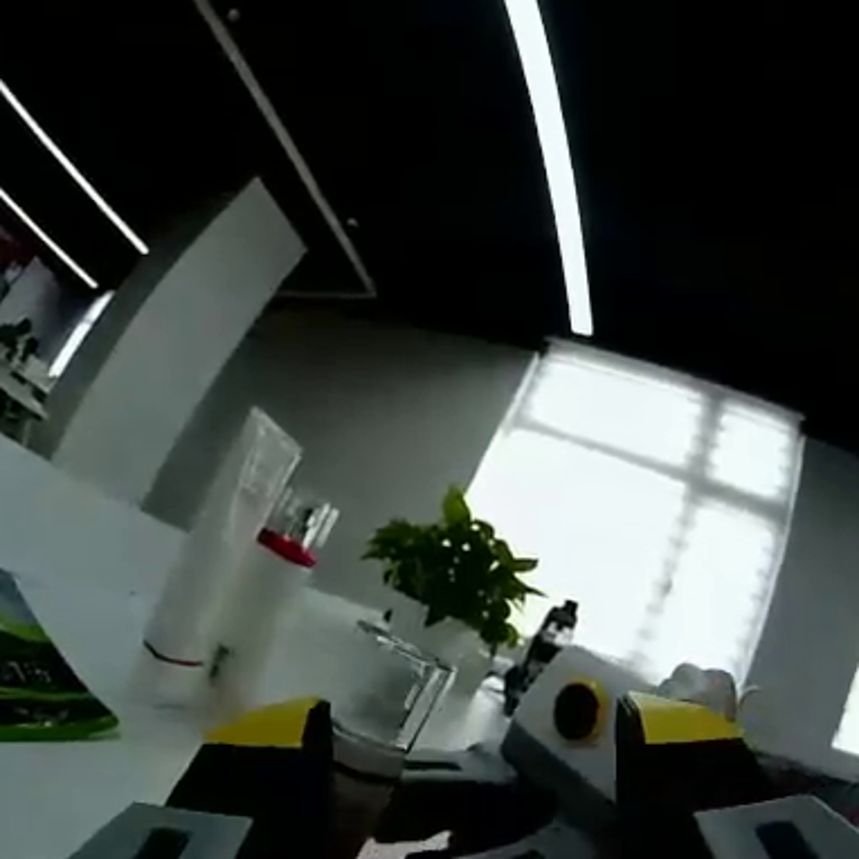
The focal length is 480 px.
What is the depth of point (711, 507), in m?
2.31
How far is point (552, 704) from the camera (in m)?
0.18
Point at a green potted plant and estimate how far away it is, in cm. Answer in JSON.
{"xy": [453, 567], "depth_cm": 93.6}
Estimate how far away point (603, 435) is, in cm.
256.6
